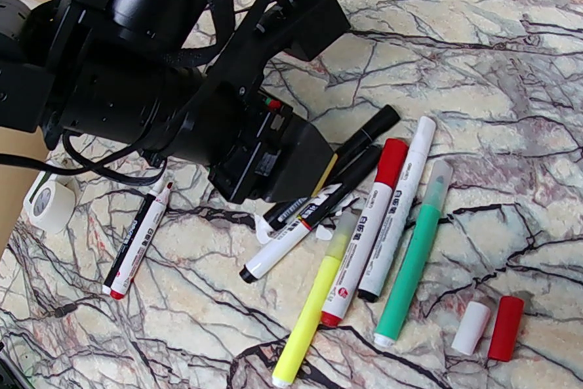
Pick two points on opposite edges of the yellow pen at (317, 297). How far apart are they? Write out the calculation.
Physical span ≈ 13.3 cm
Opposite edges: (279, 385), (354, 214)
Span in pixels = √((354 - 279)² + (385 - 214)²) = 187 px
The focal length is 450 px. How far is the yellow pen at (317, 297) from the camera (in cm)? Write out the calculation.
Distance = focal length × physical span / span in pixels = 450 × 13.3 / 187 = 32.0 cm
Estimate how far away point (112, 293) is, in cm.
42.9
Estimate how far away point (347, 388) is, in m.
0.277
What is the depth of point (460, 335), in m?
0.236
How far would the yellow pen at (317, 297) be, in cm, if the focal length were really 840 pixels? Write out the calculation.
Distance = focal length × physical span / span in pixels = 840 × 13.3 / 187 = 59.7 cm
